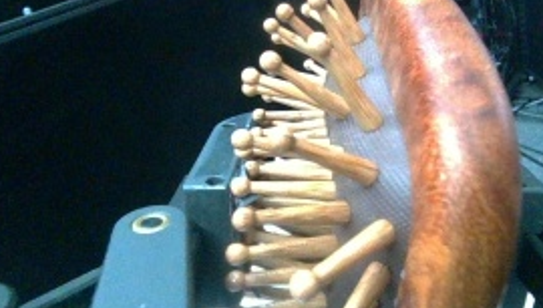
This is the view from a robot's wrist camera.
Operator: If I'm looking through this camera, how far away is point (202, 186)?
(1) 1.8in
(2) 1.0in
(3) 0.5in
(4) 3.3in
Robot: 4
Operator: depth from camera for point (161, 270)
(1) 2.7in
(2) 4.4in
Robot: 1
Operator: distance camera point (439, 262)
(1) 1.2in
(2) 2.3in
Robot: 2
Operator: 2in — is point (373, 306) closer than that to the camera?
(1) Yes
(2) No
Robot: 2
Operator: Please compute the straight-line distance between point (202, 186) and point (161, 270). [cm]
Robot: 2.1cm
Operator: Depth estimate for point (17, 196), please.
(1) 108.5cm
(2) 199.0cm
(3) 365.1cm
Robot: 1
